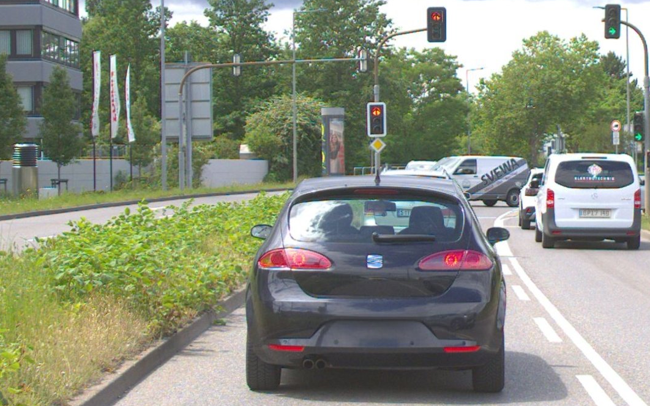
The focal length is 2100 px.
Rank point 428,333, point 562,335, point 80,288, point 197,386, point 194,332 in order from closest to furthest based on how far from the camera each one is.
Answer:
point 428,333 < point 197,386 < point 80,288 < point 194,332 < point 562,335

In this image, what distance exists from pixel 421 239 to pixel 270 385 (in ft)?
5.76

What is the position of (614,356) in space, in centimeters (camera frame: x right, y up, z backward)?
(234, -124, -1688)

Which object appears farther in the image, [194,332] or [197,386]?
[194,332]

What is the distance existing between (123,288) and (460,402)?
3.82 metres

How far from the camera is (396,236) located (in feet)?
45.5

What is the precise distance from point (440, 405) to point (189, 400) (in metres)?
1.61

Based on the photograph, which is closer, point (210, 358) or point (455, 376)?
point (455, 376)

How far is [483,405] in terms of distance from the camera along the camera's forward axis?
13.5m

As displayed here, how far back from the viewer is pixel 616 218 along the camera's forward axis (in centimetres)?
3924

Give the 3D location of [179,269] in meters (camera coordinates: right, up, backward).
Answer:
(-1.39, -0.63, -20.07)

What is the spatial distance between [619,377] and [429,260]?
267 centimetres

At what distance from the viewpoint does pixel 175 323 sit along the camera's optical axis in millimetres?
16245

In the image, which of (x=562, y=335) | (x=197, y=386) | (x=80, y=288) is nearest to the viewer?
(x=197, y=386)

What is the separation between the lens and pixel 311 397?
13.7 metres

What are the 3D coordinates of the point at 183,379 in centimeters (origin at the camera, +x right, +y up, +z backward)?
(-100, -123, -1482)

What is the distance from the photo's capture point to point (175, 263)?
18845mm

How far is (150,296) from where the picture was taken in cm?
1682

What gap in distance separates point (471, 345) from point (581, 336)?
239 inches

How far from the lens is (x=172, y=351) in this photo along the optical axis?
51.8 feet

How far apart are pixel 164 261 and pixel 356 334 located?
5862 mm

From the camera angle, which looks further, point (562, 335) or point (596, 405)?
point (562, 335)

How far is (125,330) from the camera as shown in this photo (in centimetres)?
1486
